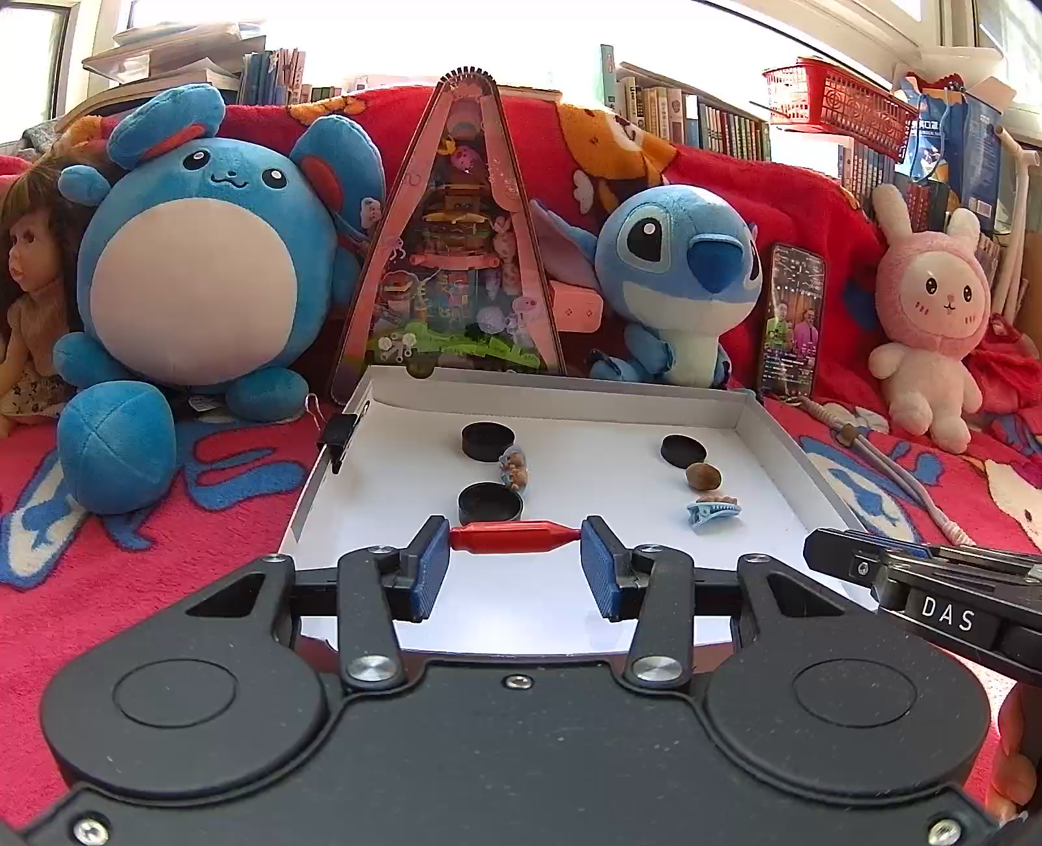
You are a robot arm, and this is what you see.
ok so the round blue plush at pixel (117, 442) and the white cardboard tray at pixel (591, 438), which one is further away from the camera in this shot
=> The white cardboard tray
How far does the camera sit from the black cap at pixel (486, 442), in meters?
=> Approximately 0.304 meters
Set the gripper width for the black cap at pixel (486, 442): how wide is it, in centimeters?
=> Approximately 3.2 centimeters
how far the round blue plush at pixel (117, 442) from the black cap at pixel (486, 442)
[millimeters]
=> Approximately 221 millimeters
